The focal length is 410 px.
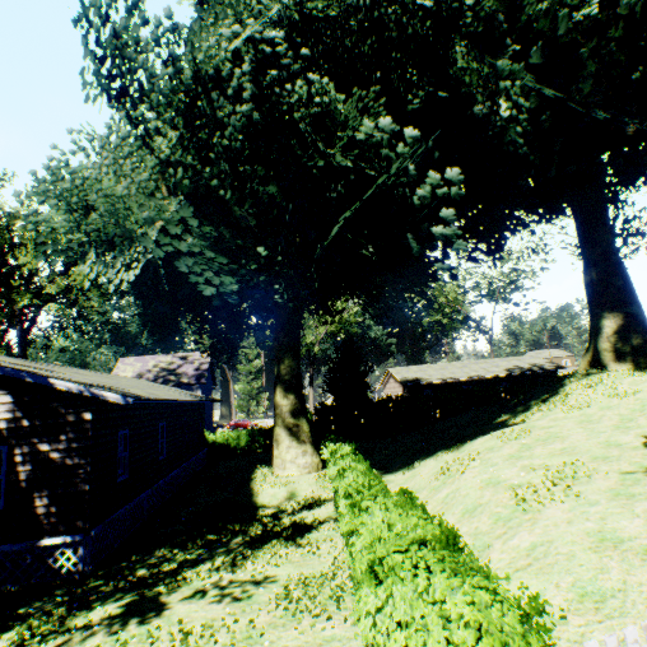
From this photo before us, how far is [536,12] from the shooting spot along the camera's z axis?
17.0 m

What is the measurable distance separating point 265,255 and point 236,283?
2015 mm

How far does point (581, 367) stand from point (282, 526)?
18.6m

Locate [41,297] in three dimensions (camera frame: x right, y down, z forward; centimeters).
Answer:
(-2075, -202, 3090)

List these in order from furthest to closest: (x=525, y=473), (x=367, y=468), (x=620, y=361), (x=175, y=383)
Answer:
(x=175, y=383) > (x=620, y=361) > (x=367, y=468) > (x=525, y=473)

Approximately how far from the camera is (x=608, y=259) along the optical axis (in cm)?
1995

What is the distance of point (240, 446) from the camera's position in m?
35.6

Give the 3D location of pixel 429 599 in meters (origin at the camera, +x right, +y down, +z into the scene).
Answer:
(0.98, 2.52, 3.82)

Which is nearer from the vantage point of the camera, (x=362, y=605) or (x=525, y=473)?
(x=362, y=605)

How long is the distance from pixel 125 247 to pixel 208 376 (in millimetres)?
40667

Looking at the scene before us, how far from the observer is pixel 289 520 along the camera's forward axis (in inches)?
565

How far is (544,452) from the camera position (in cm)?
1247

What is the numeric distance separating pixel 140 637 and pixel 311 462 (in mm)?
12570

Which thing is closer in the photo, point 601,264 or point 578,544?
point 578,544

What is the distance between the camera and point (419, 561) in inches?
208

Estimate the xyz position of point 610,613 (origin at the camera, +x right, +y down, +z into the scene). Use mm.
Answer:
(4206, 4220, 5987)

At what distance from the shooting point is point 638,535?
7268 mm

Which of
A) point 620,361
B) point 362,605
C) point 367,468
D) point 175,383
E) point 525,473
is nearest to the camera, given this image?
point 362,605

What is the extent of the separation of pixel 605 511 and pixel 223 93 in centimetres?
1507

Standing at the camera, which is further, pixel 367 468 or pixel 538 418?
pixel 538 418

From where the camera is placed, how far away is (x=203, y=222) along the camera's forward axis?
19.6m

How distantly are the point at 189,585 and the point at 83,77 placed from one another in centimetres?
1343

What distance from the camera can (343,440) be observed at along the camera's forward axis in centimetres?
2067
